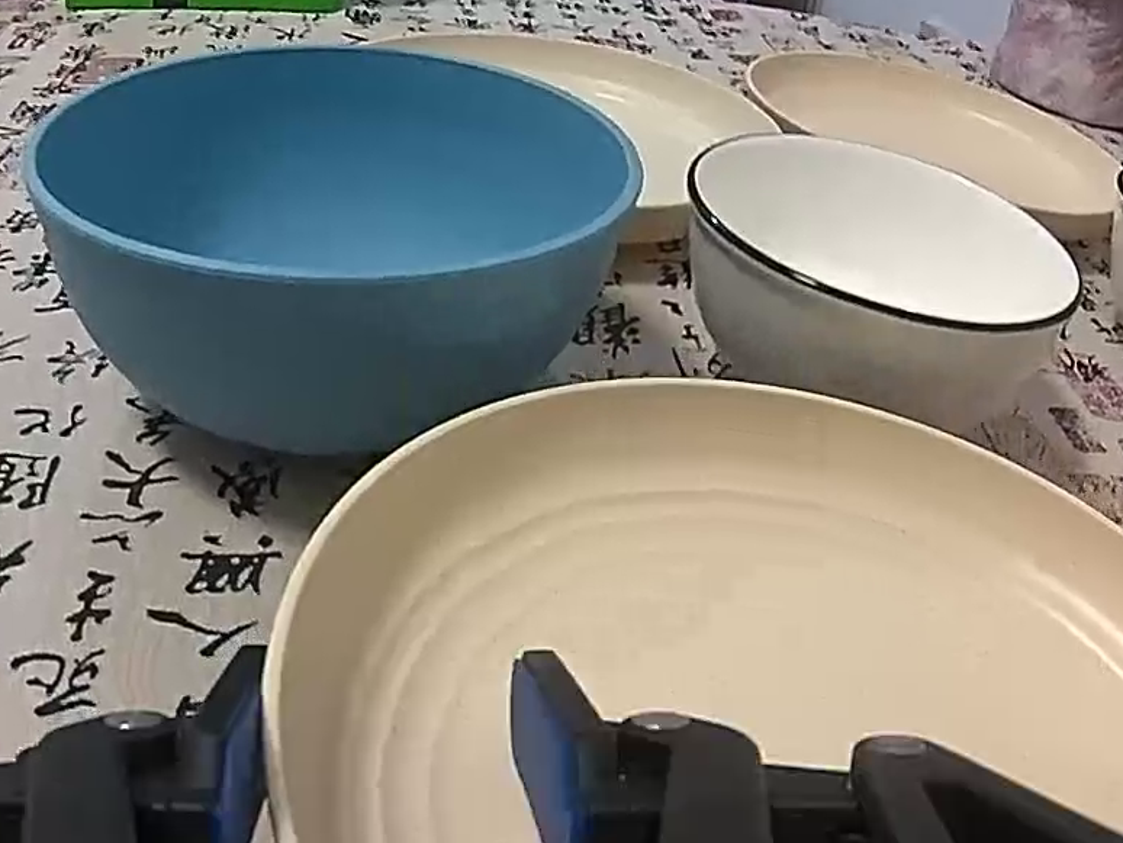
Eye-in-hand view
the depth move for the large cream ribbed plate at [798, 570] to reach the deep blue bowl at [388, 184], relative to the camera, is farther
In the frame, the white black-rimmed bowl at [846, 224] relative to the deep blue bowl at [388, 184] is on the right.
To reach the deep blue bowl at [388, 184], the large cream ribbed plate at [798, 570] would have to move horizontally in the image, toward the left.
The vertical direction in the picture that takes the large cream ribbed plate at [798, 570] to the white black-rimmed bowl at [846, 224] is up.
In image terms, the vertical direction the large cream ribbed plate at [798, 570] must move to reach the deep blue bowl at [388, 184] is up.
